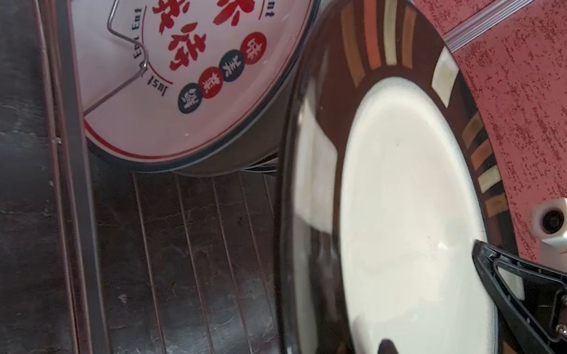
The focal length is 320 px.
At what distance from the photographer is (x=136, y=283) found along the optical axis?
239 millimetres

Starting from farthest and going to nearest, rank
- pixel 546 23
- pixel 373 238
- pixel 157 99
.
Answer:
pixel 546 23, pixel 157 99, pixel 373 238

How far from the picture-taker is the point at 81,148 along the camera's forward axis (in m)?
0.134

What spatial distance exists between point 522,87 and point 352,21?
0.705 meters

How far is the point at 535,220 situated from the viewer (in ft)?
0.782

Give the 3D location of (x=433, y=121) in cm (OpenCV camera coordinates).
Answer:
(8.3, -2.9, 16.5)

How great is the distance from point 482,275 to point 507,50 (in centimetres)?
67.0

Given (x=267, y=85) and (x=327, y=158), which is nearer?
(x=327, y=158)

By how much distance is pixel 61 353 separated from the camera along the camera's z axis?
0.659 ft

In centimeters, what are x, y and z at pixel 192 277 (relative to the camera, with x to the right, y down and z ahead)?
(-6.7, 7.3, 26.6)

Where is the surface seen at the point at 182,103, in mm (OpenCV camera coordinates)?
(-59, -42, 210)

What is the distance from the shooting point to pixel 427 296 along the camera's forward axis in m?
0.139

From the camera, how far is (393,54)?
0.132 metres

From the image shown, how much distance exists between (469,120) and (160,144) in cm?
19.1

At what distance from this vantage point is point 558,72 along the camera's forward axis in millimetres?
551

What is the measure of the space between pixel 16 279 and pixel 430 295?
0.716 ft

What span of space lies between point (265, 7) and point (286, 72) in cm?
5.9

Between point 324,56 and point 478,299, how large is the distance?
0.166 m

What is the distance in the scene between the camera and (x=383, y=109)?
0.422 ft

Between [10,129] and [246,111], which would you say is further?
[10,129]

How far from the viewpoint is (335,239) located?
0.084 m

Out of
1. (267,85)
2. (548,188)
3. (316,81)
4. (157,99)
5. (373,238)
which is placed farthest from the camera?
(548,188)
